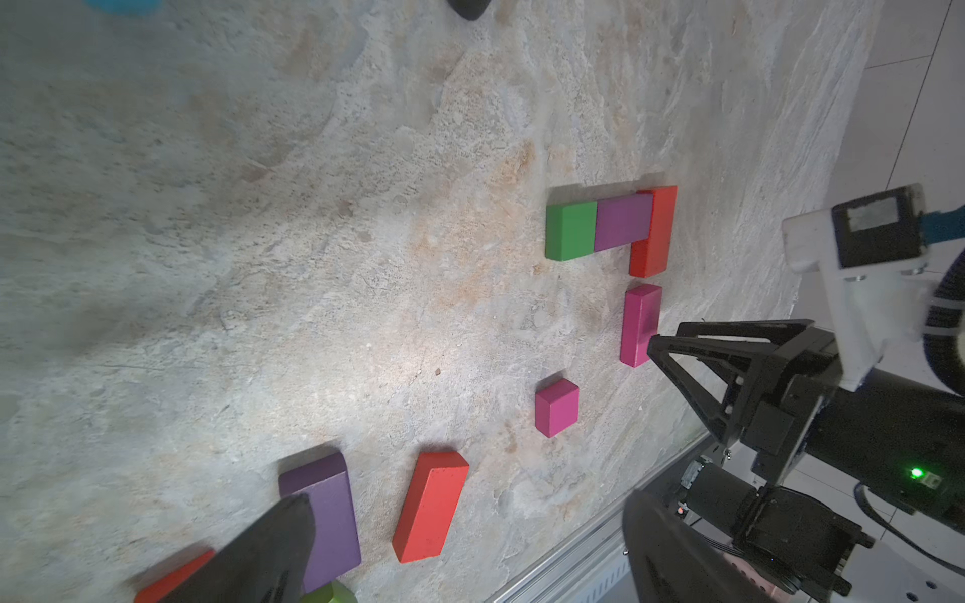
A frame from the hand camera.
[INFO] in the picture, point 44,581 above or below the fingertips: Below.
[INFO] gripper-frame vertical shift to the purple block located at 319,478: Down: 0.046 m.
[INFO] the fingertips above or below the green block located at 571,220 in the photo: Below.
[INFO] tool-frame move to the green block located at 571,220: Right: 0.059 m, then up: 0.046 m, then forward: 0.136 m.
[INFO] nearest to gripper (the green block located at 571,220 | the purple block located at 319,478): The purple block.
